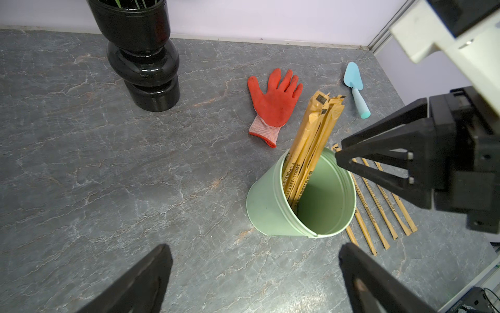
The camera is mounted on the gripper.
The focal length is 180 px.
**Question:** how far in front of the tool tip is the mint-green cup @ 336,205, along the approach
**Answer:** About 11.9 centimetres

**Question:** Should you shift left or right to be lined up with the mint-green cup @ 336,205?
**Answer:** Right

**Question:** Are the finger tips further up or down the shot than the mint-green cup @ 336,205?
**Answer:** Down

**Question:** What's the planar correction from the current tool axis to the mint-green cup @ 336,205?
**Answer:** Right: 11.3 centimetres, down: 7.7 centimetres

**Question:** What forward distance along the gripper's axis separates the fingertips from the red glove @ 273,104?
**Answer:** About 37.1 centimetres

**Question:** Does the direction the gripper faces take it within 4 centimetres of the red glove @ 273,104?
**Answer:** No

